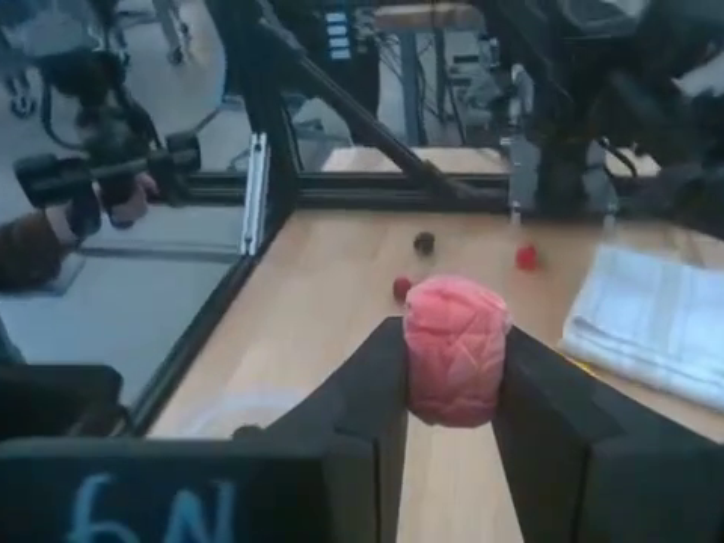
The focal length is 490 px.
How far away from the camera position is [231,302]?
0.54 metres

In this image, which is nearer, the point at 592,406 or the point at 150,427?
the point at 592,406

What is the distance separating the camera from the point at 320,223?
64.3cm

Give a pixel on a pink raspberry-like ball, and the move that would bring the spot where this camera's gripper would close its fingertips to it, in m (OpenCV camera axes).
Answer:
[456,350], offset (0.000, -0.004, -0.018)

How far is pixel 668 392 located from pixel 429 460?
0.20 m

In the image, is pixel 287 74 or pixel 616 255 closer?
pixel 616 255

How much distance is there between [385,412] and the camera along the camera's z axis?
6.9cm

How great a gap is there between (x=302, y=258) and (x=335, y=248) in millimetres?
42

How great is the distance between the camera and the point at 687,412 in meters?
0.36

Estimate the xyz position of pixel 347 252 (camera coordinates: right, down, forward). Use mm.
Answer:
(-16, -22, 583)

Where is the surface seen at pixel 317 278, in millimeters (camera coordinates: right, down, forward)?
(-49, 8, 553)

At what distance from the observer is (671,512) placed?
0.136ft

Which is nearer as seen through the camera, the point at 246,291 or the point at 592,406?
the point at 592,406

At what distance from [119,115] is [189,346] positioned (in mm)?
282

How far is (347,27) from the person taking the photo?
1.81 meters

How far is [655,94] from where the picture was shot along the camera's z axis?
412 millimetres

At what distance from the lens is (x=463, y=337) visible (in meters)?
0.09

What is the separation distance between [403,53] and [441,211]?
1424 millimetres
